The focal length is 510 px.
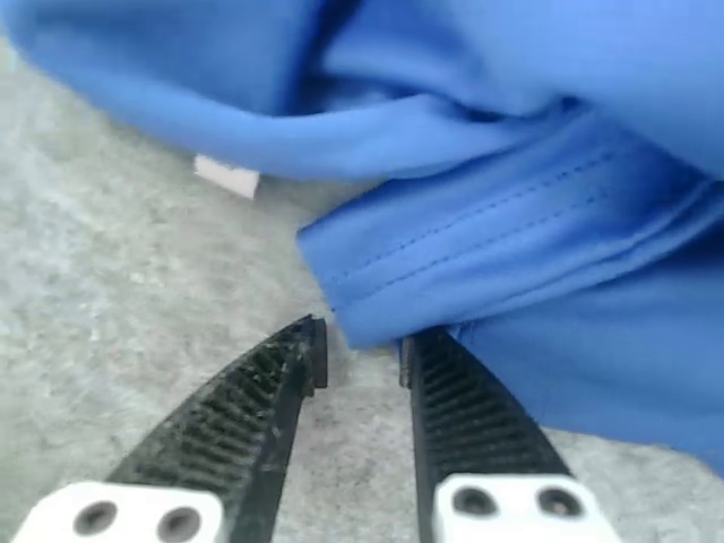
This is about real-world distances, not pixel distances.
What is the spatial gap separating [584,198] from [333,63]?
5.8 centimetres

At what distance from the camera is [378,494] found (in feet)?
0.465

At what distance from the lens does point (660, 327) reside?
0.369ft

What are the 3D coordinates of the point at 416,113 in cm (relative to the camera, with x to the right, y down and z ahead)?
(1.2, -2.9, 9.8)

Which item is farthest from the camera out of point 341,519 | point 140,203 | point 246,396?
point 341,519

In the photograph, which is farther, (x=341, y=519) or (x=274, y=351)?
(x=341, y=519)

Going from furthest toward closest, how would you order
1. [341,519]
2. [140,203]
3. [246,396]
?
[341,519] → [140,203] → [246,396]

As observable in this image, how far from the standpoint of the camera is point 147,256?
4.85 inches

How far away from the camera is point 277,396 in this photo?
99mm

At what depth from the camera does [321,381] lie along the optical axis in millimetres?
124

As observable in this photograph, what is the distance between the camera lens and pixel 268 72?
0.334ft

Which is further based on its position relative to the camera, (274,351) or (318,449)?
(318,449)

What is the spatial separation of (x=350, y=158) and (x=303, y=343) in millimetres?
42

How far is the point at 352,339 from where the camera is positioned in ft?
0.402

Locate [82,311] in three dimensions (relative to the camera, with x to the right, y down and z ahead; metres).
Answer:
(-0.068, 0.012, 0.128)

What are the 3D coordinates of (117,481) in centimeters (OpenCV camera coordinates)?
(-3.7, 3.3, 7.9)

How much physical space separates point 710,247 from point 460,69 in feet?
0.212

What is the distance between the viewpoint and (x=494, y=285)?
0.110 meters

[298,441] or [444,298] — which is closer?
[444,298]

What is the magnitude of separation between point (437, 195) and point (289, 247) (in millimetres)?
37

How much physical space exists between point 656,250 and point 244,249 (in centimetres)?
8.9

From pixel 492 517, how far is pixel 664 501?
9.6 centimetres

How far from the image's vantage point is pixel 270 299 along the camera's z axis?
4.92 inches
